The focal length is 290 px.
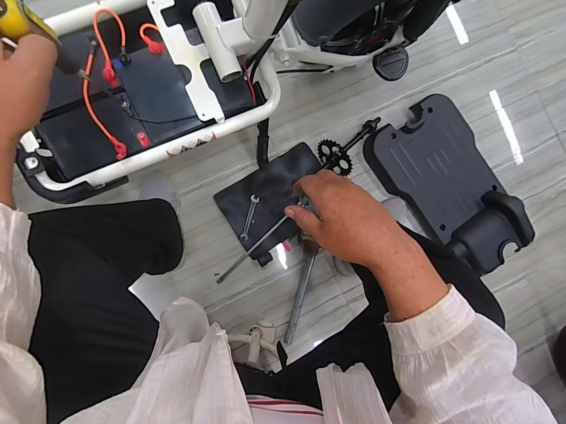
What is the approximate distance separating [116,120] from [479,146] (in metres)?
0.930

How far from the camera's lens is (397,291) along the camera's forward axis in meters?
0.264

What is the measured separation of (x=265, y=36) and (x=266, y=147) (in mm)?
284

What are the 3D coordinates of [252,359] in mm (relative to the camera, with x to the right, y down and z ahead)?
(-61, 300, 592)

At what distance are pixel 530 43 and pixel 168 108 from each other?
109.3cm

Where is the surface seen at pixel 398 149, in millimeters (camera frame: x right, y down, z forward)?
(311, -169, 784)

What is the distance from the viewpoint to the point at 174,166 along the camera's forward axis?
74.8 cm

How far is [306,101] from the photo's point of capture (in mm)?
814

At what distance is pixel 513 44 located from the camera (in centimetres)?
89.7

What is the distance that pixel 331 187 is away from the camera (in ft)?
0.993

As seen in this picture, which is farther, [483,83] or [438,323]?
[483,83]

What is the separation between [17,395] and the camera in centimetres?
22.3

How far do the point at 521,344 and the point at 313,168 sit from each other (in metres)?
0.852

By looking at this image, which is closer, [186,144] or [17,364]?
[17,364]

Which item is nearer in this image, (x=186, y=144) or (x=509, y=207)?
(x=186, y=144)

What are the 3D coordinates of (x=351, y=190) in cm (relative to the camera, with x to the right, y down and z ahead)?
(7.2, -2.2, 30.4)

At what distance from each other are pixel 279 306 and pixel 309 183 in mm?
523

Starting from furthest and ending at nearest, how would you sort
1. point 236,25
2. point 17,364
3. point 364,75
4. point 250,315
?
point 364,75, point 250,315, point 236,25, point 17,364

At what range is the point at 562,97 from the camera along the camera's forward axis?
0.893m

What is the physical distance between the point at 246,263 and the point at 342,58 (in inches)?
20.99

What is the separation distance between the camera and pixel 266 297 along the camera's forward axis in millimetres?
761

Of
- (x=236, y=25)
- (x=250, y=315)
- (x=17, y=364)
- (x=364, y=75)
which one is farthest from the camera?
(x=364, y=75)

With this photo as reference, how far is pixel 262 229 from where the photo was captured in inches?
29.96
